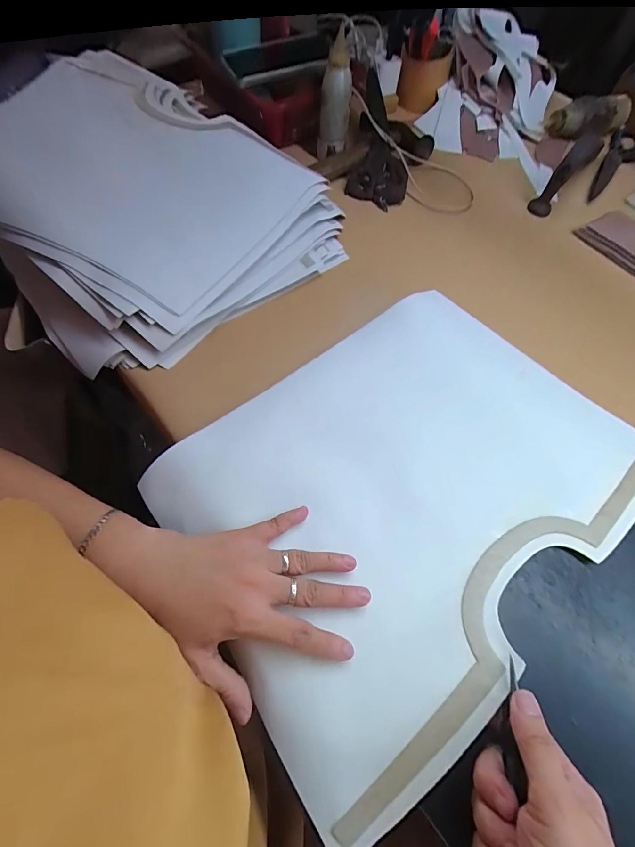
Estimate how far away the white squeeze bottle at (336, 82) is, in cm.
51.8
